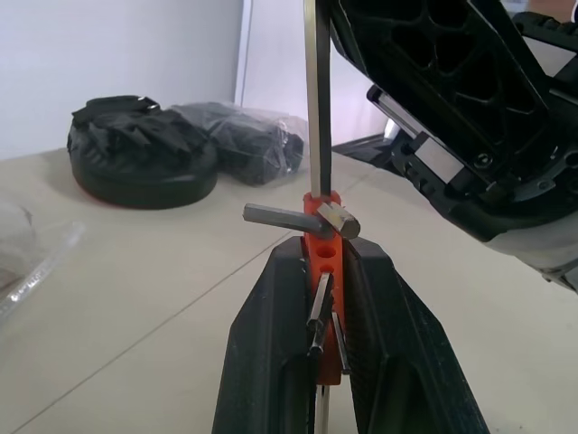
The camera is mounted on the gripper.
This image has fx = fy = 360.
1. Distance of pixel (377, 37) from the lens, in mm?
67
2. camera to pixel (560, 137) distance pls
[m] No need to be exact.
0.08
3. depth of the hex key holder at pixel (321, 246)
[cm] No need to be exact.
8
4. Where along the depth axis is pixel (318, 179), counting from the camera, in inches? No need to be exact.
3
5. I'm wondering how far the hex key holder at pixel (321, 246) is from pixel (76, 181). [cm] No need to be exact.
49
